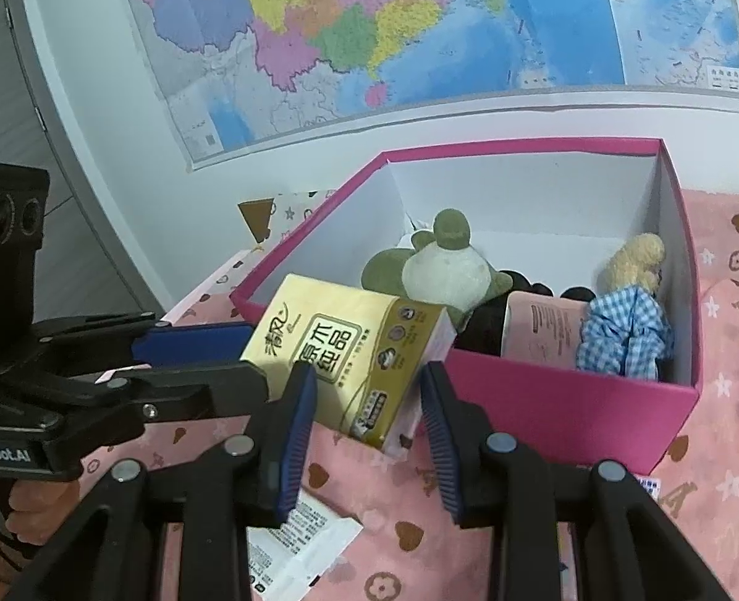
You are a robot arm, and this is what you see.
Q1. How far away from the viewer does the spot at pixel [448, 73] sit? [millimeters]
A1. About 329 millimeters from the camera.

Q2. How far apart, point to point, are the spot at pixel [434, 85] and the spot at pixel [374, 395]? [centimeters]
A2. ~34.7 centimeters

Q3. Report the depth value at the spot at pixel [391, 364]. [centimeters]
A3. Maybe 11.7 centimeters.

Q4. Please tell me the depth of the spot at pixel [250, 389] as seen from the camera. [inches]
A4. About 4.8 inches from the camera.

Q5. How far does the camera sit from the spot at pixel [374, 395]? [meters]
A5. Estimated at 0.114 meters.

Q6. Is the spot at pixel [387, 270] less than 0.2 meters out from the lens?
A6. No

